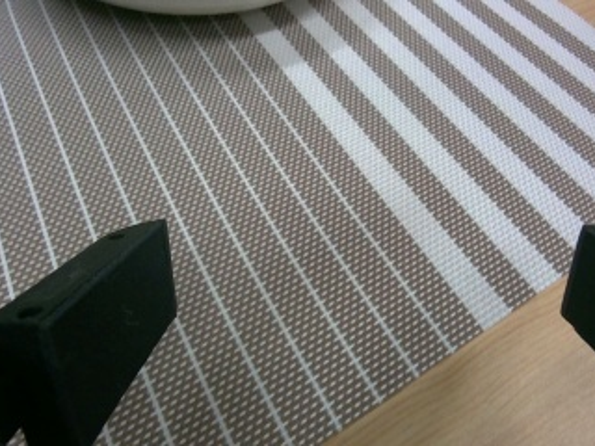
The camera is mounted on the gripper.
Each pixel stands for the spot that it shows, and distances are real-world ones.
The Euclidean distance from pixel (181, 398) to pixel (283, 300) measures 0.037 meters.
Pixel (181, 398) has a depth from the camera of 0.109 meters.
The camera depth at pixel (406, 123) is 0.155 meters.
The range from the camera to pixel (283, 300) is 0.121 meters.
Seen from the camera, pixel (309, 378) lies at a depth of 0.110 meters.
The camera sees pixel (473, 203) at a depth of 0.137 meters.
The z-distance from the camera to pixel (592, 264) is 0.073 meters.
